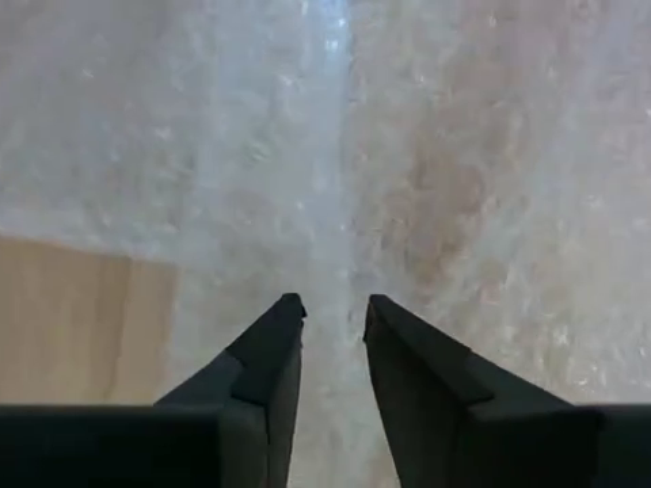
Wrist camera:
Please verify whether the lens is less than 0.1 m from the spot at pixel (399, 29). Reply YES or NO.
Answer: NO
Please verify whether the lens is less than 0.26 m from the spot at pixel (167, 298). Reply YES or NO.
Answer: YES
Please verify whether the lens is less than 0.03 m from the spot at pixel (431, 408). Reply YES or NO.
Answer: NO
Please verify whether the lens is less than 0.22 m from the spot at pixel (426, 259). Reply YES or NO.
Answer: YES
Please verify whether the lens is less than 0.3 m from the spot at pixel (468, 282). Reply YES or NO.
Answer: YES
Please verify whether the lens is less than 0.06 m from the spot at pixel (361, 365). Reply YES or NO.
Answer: NO
